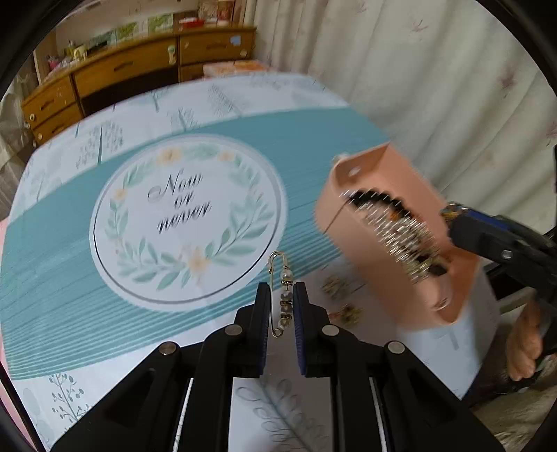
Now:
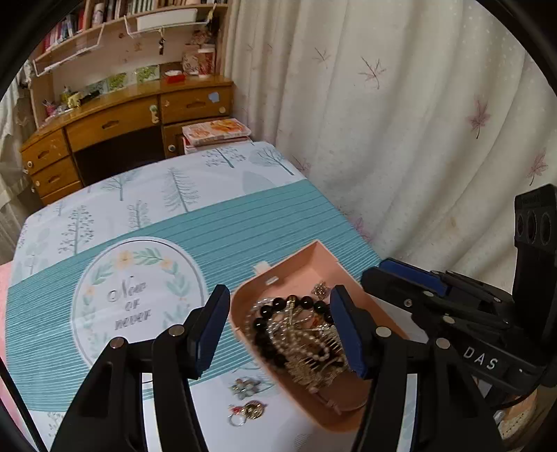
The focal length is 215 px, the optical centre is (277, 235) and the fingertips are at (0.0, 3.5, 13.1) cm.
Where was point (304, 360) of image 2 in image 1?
[400, 247]
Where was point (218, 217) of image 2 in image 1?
[275, 121]
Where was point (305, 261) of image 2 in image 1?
[375, 164]
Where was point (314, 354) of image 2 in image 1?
[404, 244]
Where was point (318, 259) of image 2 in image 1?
[386, 163]
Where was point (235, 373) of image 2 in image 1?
[325, 270]
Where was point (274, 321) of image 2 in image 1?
[364, 210]
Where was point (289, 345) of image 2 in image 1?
[383, 233]
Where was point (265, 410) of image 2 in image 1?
[361, 314]
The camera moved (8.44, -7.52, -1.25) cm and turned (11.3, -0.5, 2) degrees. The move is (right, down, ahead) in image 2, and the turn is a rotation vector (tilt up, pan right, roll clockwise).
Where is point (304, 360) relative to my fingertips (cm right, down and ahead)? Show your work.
Same point in image 1: (400, 247)
Lens distortion: too large to triangulate
Depth by eye ≈ 17.0 cm
Right of the camera ≈ 2.4 cm
Down from the camera ≈ 11.3 cm
Offset = (right, down, depth) - fingertips = (2.4, 11.3, 17.0) - (0.0, 3.5, 13.1) = (2.4, 7.8, 3.9) cm
Would closing now pinch that exact spot? no
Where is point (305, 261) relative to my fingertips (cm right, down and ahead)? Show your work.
Same point in image 1: (375, 164)
Lens distortion: too large to triangulate
Depth by eye ≈ 25.7 cm
Right of the camera = (x - centre x) · depth / focal length = (305 - 277) · 25.7 / 215 = 3.3 cm
Down from the camera = (y - centre y) · depth / focal length = (261 - 235) · 25.7 / 215 = 3.1 cm
Offset = (right, down, depth) - fingertips = (3.3, 3.1, 25.7) - (0.0, 3.5, 13.1) = (3.3, -0.4, 12.6) cm
Would closing now pinch that exact spot? no
